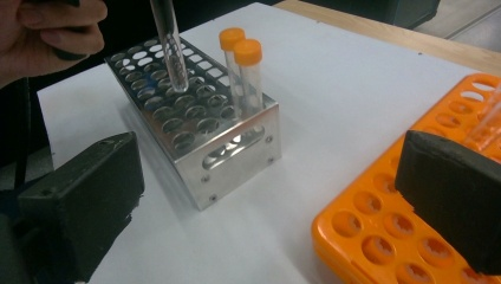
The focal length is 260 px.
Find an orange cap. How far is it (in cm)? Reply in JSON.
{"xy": [247, 51], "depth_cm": 18.4}
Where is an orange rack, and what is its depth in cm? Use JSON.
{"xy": [379, 246], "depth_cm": 15.6}
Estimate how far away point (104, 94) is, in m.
0.416
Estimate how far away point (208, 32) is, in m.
0.527
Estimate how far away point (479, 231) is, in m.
0.060
